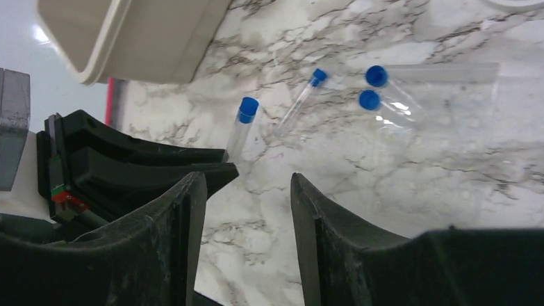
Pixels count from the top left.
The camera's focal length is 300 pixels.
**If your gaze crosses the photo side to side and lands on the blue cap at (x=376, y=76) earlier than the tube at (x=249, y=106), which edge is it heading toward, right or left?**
Left.

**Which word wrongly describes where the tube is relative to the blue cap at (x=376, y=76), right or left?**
Right.

